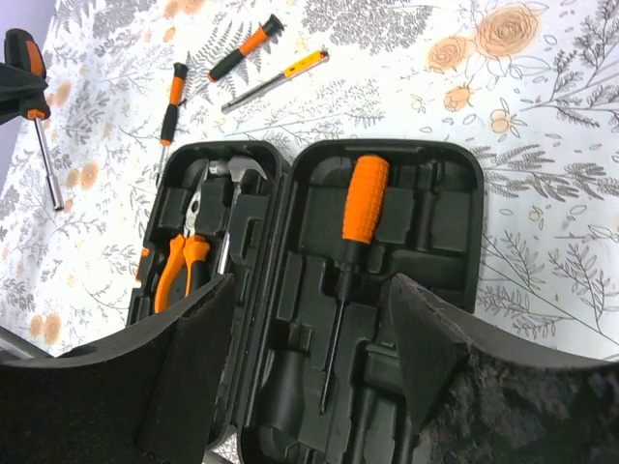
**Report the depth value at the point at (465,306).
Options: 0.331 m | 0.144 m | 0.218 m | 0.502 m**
0.218 m

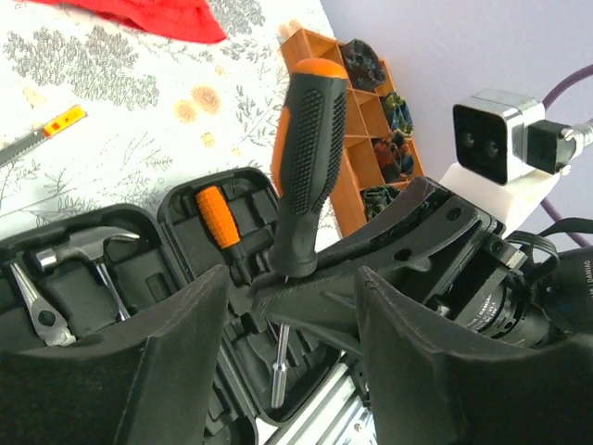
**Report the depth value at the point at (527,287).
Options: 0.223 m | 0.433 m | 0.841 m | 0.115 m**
0.223 m

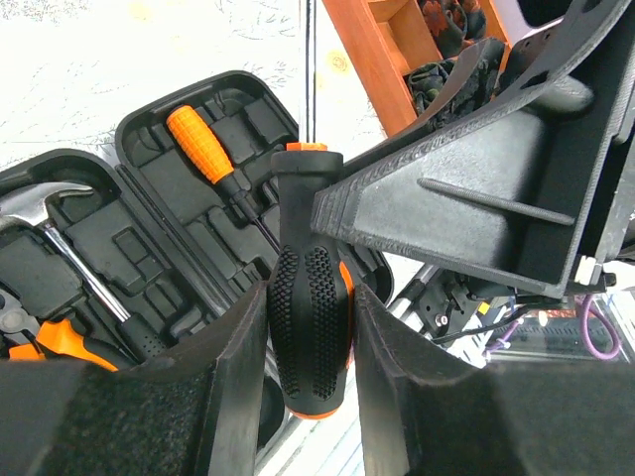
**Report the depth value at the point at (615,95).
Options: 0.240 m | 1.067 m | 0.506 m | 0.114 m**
0.114 m

